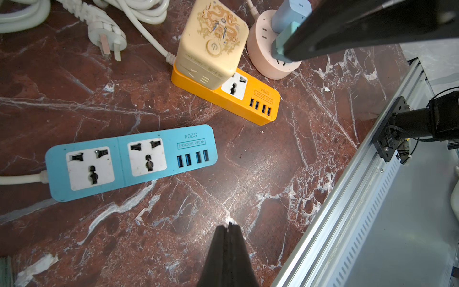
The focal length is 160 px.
Side to side, the width of the blue socket strip is about 2 inches.
